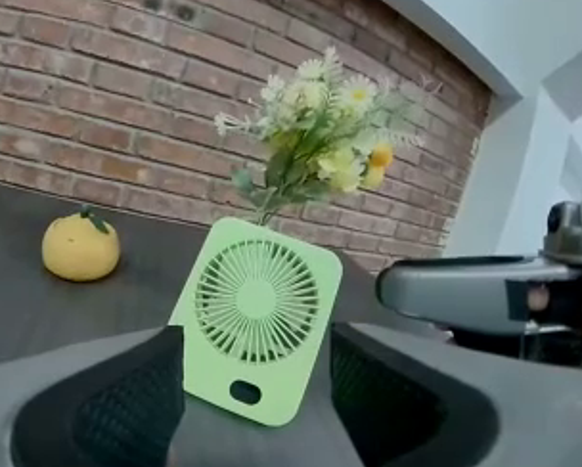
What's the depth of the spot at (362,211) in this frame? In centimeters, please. Its depth is about 83.1 cm.
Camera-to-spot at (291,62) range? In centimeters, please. Close to 59.0 cm.
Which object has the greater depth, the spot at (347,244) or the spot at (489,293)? the spot at (347,244)
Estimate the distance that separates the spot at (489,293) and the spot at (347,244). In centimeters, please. Around 73.4 cm, point to point.
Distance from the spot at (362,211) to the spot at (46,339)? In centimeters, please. roughly 77.1 cm
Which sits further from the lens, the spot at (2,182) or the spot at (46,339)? The spot at (2,182), I'd say.
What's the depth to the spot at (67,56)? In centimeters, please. Around 40.2 cm.
